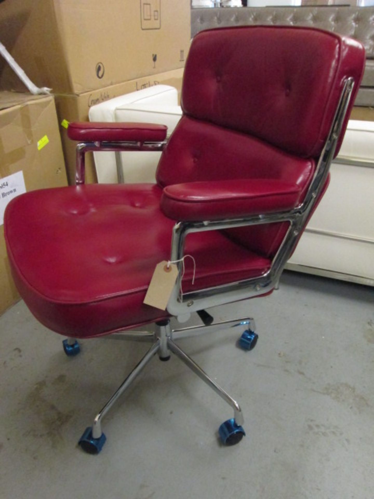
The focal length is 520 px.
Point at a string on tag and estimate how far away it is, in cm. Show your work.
Pixel: (183, 269)
Edges: (182, 299), (184, 255)
Apparent size = sqrt((184 - 182)^2 + (299 - 255)^2) = 44 px
True size: about 8.9 cm
Depth = focal length * true size / apparent size = 520 * 8.9 / 44 = 105.2 cm
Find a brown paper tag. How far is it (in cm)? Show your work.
Pixel: (161, 285)
Edges: (153, 306), (170, 263)
Apparent size = sqrt((170 - 153)^2 + (306 - 263)^2) = 46 px
True size: about 9.4 cm
Depth = focal length * true size / apparent size = 520 * 9.4 / 46 = 106.3 cm
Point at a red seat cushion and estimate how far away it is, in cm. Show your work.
Pixel: (106, 256)
Edges: (9, 252), (268, 262)
Apparent size = sqrt((268 - 9)^2 + (262 - 252)^2) = 259 px
True size: about 59.1 cm
Depth = focal length * true size / apparent size = 520 * 59.1 / 259 = 118.7 cm
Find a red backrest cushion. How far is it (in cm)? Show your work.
Pixel: (258, 110)
Edges: (202, 180), (318, 30)
Apparent size = sqrt((318 - 202)^2 + (180 - 30)^2) = 190 px
True size: about 46.4 cm
Depth = focal length * true size / apparent size = 520 * 46.4 / 190 = 127.0 cm
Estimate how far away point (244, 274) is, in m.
1.184
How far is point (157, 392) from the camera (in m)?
1.493
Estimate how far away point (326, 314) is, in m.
1.797
